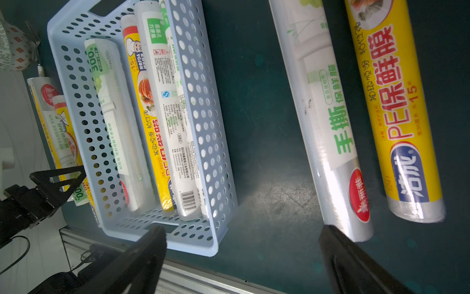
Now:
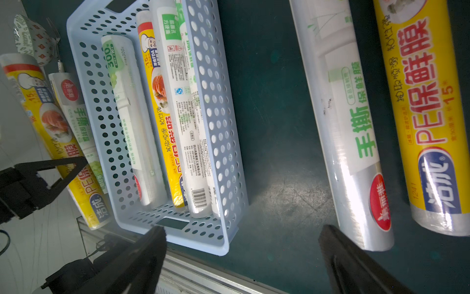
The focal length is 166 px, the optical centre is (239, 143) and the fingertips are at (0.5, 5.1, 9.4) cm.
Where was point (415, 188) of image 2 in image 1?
[390, 180]
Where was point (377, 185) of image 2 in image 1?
[355, 179]
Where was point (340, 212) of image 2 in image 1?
[323, 207]
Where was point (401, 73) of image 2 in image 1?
[372, 75]
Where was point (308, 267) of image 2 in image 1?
[297, 263]
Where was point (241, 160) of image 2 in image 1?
[229, 161]
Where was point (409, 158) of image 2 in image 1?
[383, 152]
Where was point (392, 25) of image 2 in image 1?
[363, 31]
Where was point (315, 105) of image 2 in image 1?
[297, 105]
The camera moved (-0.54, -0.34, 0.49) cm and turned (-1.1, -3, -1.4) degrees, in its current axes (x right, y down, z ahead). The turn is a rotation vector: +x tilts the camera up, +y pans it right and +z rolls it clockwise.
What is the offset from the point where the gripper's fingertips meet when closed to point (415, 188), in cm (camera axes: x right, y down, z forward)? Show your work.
Match in image 1: (390, 180)
Lens distortion: small, but non-square pixels can throw off triangulation
Depth ~ 15.3 cm
Right of the camera ~ 16.4 cm
Down from the camera ~ 3.9 cm
Offset = (right, down, depth) - fingertips = (16.4, 3.9, 15.3) - (0.5, 5.1, 9.4) = (15.9, -1.2, 5.9) cm
If I closed now, would that point be between the fingertips? no
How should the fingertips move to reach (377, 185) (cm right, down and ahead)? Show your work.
Match in image 1: (355, 179)
Lens distortion: small
Without the rotation = (355, 179) rotated by (1.1, 3, 1.4) degrees = (367, 180)
Disparity in x = 367 - 377 = -10 px
Pixels from centre = 367 - 239 = 128 px
Depth = (focal length * move right - pixels from centre * move ahead) / disparity = (166 * (-0.54) - 128 * 0.49) / (-10) = (-89.64 - 62.72) / (-10) = -152.36 / (-10) = 15.2 cm
Right of the camera ~ 12.7 cm
Down from the camera ~ 3.6 cm
Offset = (right, down, depth) - fingertips = (12.7, 3.6, 15.2) - (0.5, 5.1, 9.4) = (12.2, -1.5, 5.8) cm
If I closed now, would that point be between the fingertips? no
